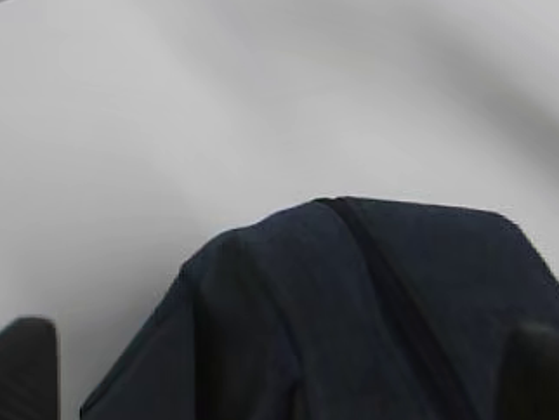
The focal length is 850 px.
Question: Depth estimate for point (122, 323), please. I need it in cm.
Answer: 41.5cm

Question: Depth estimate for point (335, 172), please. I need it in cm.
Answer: 49.6cm

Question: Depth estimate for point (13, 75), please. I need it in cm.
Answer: 47.8cm

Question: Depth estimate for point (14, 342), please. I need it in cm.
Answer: 10.6cm

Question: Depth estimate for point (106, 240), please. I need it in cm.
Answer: 43.6cm

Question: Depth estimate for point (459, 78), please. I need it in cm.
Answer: 56.7cm

